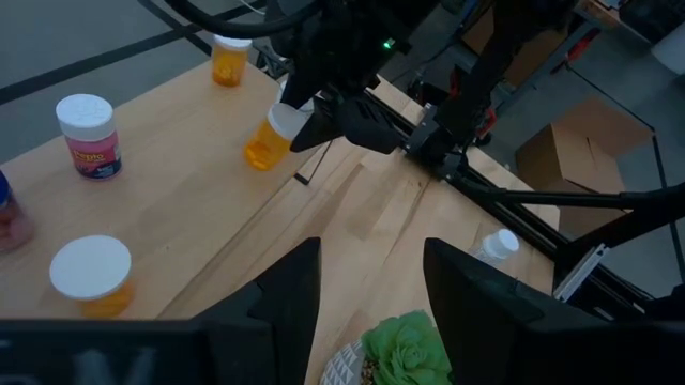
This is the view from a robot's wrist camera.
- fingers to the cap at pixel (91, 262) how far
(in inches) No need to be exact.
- Approximately 9 in.
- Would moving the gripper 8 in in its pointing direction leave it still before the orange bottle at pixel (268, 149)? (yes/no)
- Yes.
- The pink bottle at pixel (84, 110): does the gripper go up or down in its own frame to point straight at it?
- Up.
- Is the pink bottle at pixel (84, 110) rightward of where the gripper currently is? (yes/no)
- No.
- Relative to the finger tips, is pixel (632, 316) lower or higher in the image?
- Lower.
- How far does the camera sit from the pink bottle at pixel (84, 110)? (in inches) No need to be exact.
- Approximately 11 in.
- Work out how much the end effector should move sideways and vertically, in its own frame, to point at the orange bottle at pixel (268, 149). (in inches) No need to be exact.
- 4 in left and 1 in down.
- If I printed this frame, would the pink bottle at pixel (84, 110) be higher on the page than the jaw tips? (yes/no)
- Yes.
